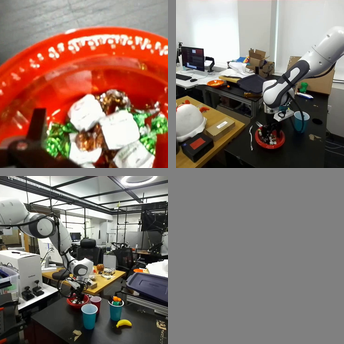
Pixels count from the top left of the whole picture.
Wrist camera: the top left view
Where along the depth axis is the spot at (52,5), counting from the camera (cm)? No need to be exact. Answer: It's about 19 cm away.
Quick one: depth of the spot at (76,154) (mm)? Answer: Close to 181 mm.
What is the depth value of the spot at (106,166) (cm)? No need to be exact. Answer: 19 cm or so.
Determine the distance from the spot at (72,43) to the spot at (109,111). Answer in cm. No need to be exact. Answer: 7 cm
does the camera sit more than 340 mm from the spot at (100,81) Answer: nope
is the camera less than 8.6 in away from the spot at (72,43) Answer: yep
